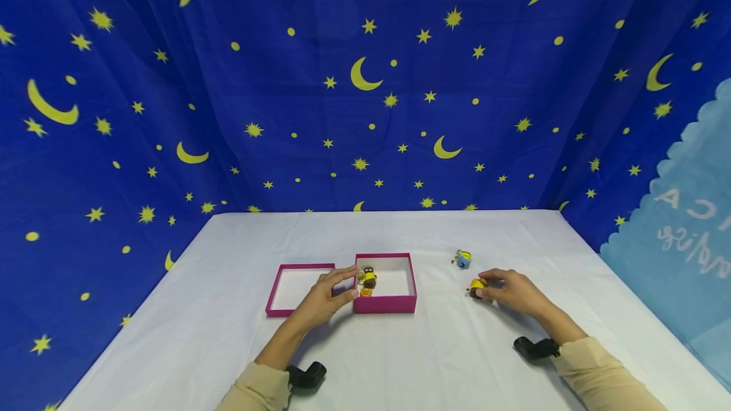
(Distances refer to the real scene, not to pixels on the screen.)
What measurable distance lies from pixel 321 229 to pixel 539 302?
1.696 ft

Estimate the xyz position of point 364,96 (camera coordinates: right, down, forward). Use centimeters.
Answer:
(-0.3, -27.0, 60.6)

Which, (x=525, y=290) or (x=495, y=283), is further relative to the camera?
(x=495, y=283)

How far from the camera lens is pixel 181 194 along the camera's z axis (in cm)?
67.9

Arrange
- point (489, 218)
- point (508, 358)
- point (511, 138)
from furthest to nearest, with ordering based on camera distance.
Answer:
point (489, 218) > point (511, 138) > point (508, 358)

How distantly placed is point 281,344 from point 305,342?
98 mm

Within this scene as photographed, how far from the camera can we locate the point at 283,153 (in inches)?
27.03

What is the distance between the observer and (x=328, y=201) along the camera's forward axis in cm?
78.5

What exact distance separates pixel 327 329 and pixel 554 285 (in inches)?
18.83

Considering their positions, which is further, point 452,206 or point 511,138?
point 452,206

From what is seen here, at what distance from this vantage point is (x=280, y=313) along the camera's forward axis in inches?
20.73

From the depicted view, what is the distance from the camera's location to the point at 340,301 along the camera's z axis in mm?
464

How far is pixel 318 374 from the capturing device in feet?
1.350

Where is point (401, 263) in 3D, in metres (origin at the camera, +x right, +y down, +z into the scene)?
(0.078, 0.140, 0.594)

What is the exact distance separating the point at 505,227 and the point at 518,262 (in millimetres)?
139

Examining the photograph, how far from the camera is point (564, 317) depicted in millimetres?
416

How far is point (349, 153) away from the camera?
701mm

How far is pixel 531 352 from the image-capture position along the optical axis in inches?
17.09

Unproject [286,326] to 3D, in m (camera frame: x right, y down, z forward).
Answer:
(-0.121, 0.205, 0.417)

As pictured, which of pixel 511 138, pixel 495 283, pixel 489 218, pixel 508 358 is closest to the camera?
pixel 508 358

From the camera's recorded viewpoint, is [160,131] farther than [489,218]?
No

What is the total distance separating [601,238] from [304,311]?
711 millimetres

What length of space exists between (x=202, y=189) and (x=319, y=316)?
532 mm
